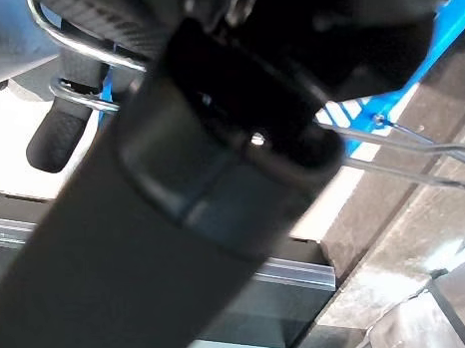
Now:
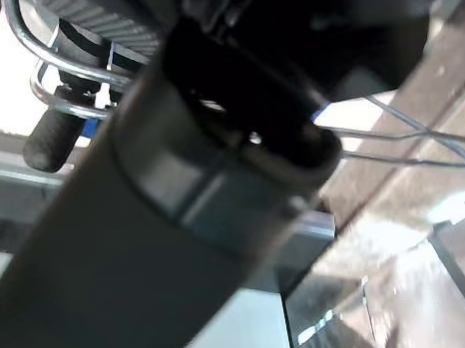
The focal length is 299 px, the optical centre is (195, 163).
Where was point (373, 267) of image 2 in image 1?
[377, 316]
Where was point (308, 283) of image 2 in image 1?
[314, 335]
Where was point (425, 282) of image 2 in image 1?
[429, 331]
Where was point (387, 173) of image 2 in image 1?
[380, 224]
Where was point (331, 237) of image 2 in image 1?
[333, 289]
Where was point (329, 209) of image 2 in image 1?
[328, 257]
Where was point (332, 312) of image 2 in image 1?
out of view
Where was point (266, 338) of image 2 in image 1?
out of view
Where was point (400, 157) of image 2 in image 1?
[391, 211]
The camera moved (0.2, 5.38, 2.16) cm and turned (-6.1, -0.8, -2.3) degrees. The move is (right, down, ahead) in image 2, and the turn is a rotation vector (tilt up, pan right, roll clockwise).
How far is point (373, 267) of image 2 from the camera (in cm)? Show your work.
Match in image 1: (377, 316)
Lens distortion: small
With the camera's turn undone = (377, 316) rotated by (6.1, 0.8, 2.3) degrees = (368, 286)
Parallax in y = 286 − 267 = 19 px
Pixels from centre = 286 − 163 = 123 px
Depth = (focal length × move down − pixels from centre × move ahead) / parallax = (299 × 5.38 − 123 × 2.16) / 19 = (1608.62 − 265.68) / 19 = 1342.94 / 19 = 70.7 cm
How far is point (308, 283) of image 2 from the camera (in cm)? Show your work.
Match in image 1: (314, 335)
Lens distortion: small
With the camera's turn undone = (314, 335) rotated by (6.1, 0.8, 2.3) degrees = (306, 300)
Parallax in y = 300 − 283 = 17 px
Pixels from centre = 300 − 163 = 137 px
Depth = (focal length × move down − pixels from centre × move ahead) / parallax = (299 × 5.38 − 137 × 2.16) / 17 = (1608.62 − 295.92) / 17 = 1312.7 / 17 = 77.2 cm
